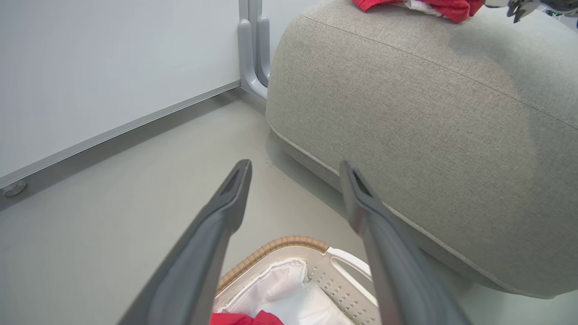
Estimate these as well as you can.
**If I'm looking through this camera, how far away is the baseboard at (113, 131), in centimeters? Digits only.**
48.8

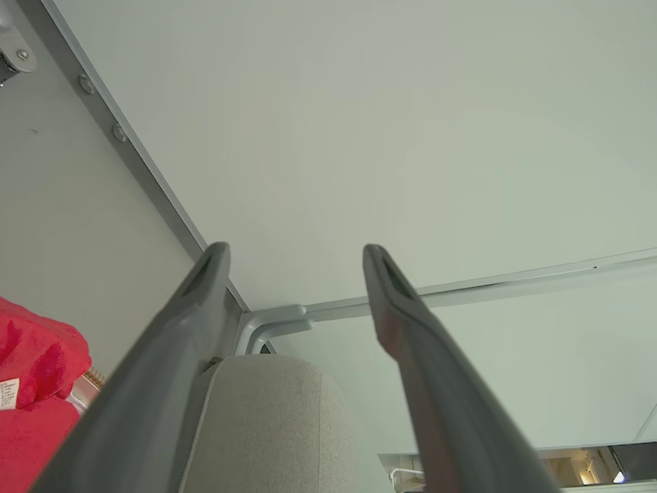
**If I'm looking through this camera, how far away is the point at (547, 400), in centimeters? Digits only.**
109.4

